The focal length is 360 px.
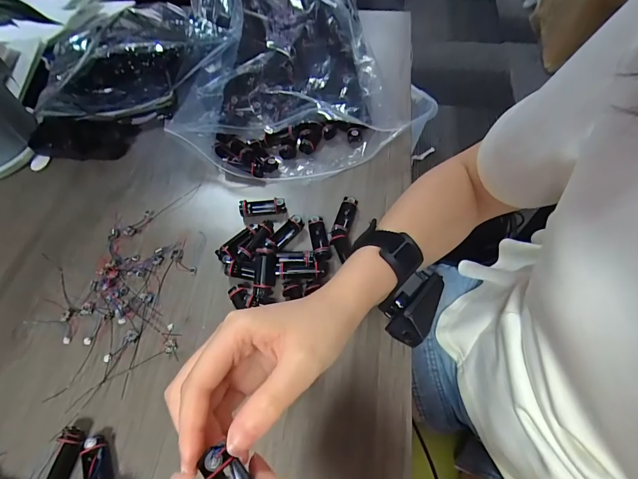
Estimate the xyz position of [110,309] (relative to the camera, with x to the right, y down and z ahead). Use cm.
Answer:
(-19.9, 6.7, 34.2)

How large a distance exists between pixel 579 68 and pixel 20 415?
19.78 inches

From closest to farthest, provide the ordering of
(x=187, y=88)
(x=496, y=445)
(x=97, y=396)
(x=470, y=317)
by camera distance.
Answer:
(x=97, y=396)
(x=496, y=445)
(x=470, y=317)
(x=187, y=88)

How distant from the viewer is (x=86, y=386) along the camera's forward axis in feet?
1.023

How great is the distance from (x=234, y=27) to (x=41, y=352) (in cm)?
41.8

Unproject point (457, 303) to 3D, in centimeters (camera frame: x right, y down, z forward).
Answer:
(18.1, 8.4, 46.8)

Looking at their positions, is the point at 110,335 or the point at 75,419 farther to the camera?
the point at 110,335

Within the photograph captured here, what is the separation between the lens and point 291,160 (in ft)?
1.438

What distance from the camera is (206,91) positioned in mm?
450

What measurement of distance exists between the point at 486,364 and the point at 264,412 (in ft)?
1.026

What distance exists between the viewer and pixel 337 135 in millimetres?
457

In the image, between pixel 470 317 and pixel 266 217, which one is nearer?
pixel 266 217

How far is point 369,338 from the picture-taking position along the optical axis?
316 mm

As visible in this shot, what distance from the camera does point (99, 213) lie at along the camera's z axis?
41.3 cm

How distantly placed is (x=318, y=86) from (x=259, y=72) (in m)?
0.077

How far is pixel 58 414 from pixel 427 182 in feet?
1.278

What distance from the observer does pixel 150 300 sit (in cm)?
34.9

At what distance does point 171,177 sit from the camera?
0.433 m

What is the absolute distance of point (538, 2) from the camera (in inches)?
86.23

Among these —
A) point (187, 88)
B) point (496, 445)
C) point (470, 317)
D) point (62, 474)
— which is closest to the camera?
point (62, 474)

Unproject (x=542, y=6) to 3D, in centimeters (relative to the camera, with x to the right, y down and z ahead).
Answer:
(132.2, -138.0, 211.4)

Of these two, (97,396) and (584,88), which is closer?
(584,88)

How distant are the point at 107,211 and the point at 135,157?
84 millimetres
